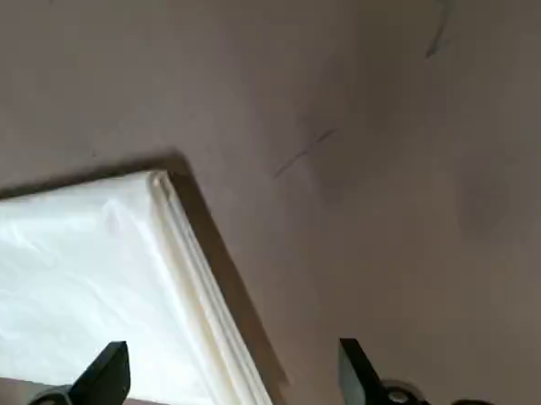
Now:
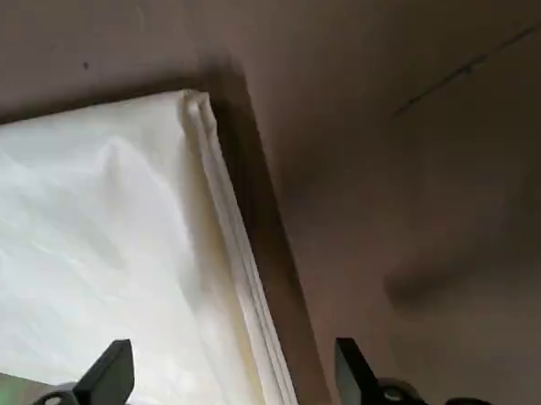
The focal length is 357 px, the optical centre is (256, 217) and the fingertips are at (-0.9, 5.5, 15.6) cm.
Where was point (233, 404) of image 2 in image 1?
[213, 390]
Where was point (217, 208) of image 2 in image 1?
[177, 240]
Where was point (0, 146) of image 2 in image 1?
[39, 206]
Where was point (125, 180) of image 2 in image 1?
[120, 224]
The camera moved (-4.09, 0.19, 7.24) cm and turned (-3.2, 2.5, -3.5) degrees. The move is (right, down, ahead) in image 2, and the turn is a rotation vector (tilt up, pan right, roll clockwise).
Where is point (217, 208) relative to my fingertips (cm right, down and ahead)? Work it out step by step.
Same point in image 1: (177, 240)
Lens distortion: small
Corrected for the turn = (177, 240) rotated by (3.2, -2.5, 3.5) degrees = (160, 215)
Parallax in x = 160 − 217 = -57 px
Pixels from centre = 160 − 256 = -96 px
Depth = (focal length × move right − pixels from centre × move ahead) ÷ parallax = (357 × (-4.09) − (-96) × 7.24) ÷ (-57) = (-1460.13 − (-695.04)) ÷ (-57) = -765.09 ÷ (-57) = 13.4 cm
Right of the camera = (x − centre x) × depth ÷ focal length = (217 − 256) × 13.4 ÷ 357 = -1.5 cm
Down from the camera = (y − centre y) × depth ÷ focal length = (208 − 217) × 13.4 ÷ 357 = -0.3 cm
From the fingertips = (right, down, depth) − fingertips = (-1.5, -0.3, 13.4) − (-0.9, 5.5, 15.6) = (-0.6, -5.8, -2.2) cm
Between the fingers? no
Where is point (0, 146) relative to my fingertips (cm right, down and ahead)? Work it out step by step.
Same point in image 1: (39, 206)
Lens distortion: small
Corrected for the turn = (39, 206) rotated by (3.2, -2.5, 3.5) degrees = (18, 171)
Parallax in y = 171 − 146 = 25 px
Pixels from centre = 171 − 217 = -46 px
Depth = (focal length × move down − pixels from centre × move ahead) ÷ parallax = (357 × 0.19 − (-46) × 7.24) ÷ 25 = (67.83 − (-333.04)) ÷ 25 = 400.87 ÷ 25 = 16.0 cm
Right of the camera = (x − centre x) × depth ÷ focal length = (0 − 256) × 16.0 ÷ 357 = -11.5 cm
Down from the camera = (y − centre y) × depth ÷ focal length = (146 − 217) × 16.0 ÷ 357 = -3.2 cm
From the fingertips = (right, down, depth) − fingertips = (-11.5, -3.2, 16.0) − (-0.9, 5.5, 15.6) = (-10.6, -8.7, 0.4) cm
Between the fingers? no
